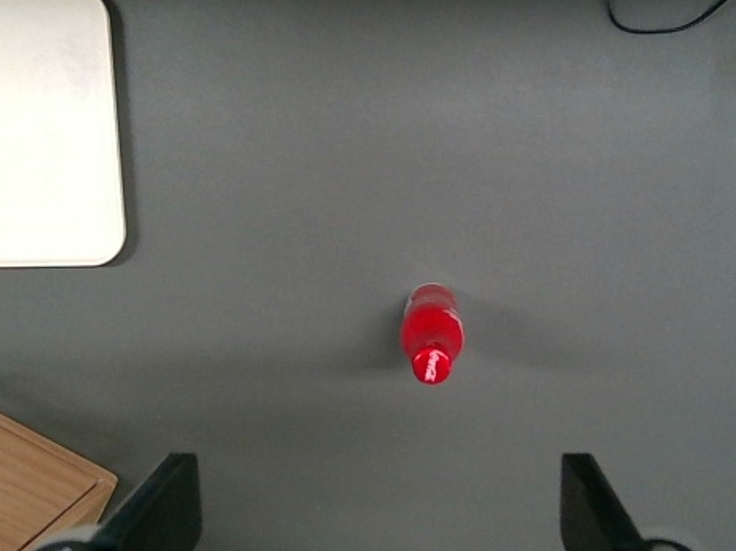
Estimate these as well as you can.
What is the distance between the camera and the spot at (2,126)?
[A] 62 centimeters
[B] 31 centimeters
A

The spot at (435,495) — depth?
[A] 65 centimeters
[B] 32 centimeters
A

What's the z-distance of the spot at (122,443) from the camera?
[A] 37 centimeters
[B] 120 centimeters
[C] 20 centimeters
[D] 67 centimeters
D

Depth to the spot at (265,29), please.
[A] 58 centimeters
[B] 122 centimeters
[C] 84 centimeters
A

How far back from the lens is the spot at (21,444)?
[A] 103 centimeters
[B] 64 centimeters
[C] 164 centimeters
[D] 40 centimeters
B

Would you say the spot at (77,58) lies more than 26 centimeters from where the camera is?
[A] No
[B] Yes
B

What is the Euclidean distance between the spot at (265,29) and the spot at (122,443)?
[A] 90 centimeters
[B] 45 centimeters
B

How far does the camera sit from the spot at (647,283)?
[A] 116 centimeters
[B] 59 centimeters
B

